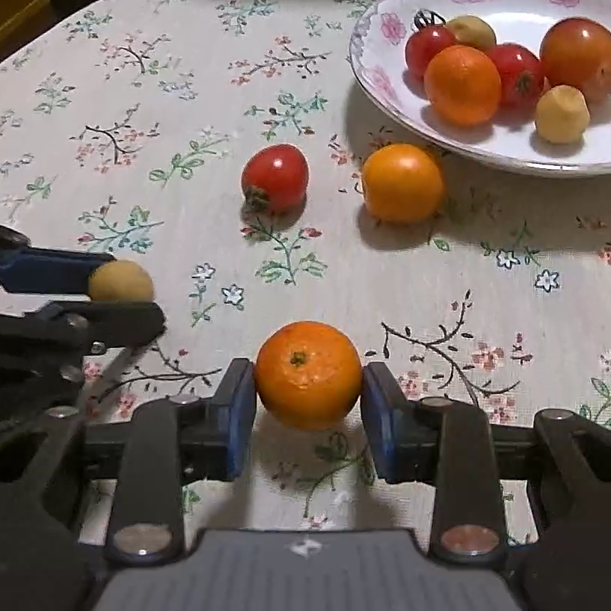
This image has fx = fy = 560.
How wide is the red tomato seen at column 272, row 176 where the fingers would close on it?
2.9 cm
What is the depth value of the red tomato seen at column 272, row 176?
22.8 cm
